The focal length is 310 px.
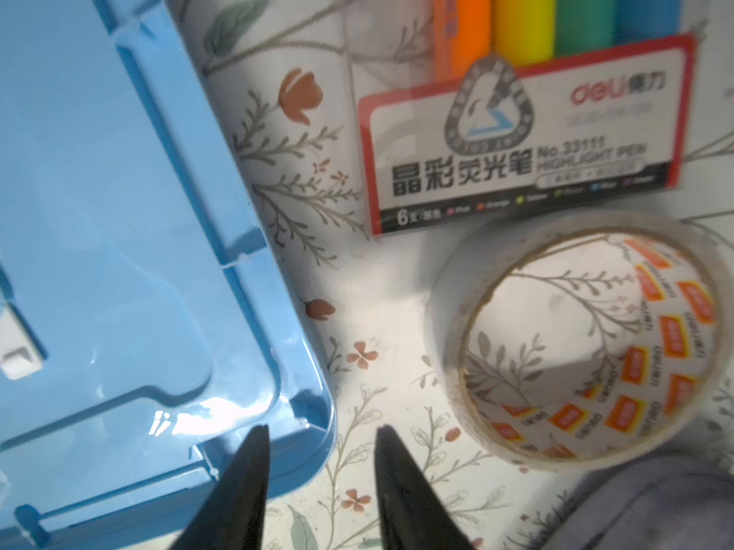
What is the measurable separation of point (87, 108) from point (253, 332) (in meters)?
0.093

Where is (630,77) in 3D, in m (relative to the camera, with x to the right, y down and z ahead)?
(0.072, -0.051, 0.096)

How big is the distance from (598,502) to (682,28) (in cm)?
16.3

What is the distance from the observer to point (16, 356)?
4.42 inches

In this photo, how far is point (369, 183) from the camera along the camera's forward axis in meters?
0.096

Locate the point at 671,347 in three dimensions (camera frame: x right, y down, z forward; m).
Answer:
(0.107, 0.024, 0.128)

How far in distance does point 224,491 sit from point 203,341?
6.7 cm

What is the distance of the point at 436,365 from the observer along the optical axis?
0.410 feet

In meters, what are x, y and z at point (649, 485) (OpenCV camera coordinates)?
(0.107, 0.076, 0.138)

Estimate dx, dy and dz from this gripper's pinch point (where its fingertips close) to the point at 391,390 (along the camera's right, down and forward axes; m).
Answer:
(0.025, -0.001, 0.044)

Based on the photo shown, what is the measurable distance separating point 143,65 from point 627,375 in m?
0.207

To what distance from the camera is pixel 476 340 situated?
0.135m

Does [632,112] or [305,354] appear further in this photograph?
[305,354]

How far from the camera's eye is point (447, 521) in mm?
64

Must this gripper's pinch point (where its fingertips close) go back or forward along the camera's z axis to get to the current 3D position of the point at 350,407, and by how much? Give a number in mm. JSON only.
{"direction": "forward", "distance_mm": 45}

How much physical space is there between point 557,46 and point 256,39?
90 millimetres

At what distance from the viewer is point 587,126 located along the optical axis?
9.9 centimetres

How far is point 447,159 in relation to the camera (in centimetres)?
9.7

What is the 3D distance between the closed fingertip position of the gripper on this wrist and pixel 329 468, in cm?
6.7

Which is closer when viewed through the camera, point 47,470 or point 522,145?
point 522,145

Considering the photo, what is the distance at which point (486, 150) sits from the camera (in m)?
0.097

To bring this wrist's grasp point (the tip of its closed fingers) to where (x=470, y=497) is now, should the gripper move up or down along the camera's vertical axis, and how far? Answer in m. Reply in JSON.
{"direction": "down", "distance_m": 0.051}

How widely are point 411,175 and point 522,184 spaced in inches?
1.34

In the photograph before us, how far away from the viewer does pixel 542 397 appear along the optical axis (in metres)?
0.145

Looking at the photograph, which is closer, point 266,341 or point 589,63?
point 589,63
